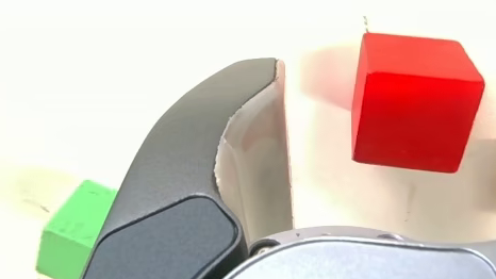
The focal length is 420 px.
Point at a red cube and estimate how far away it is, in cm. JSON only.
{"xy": [418, 87], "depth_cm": 14.4}
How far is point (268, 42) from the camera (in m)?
0.186
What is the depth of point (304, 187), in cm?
22.4
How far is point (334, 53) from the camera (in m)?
0.184
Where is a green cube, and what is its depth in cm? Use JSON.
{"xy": [71, 231], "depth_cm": 21.6}
